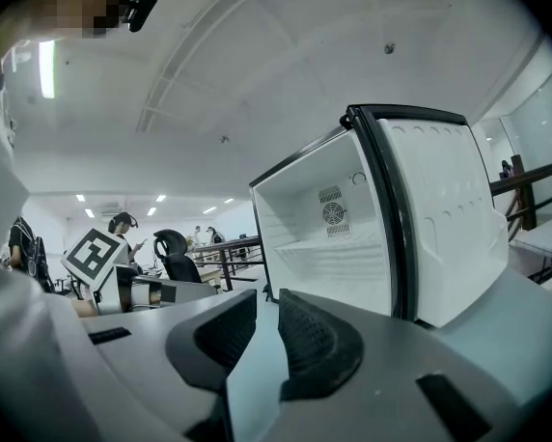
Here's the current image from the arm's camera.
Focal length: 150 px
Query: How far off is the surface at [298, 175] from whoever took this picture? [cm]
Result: 44.9
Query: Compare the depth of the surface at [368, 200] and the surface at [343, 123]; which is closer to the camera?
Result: surface at [343, 123]
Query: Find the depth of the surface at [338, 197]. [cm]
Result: 49.8
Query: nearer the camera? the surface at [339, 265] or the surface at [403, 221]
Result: surface at [403, 221]
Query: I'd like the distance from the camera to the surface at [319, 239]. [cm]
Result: 56.6
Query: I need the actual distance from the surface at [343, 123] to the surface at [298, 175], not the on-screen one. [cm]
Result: 21.4
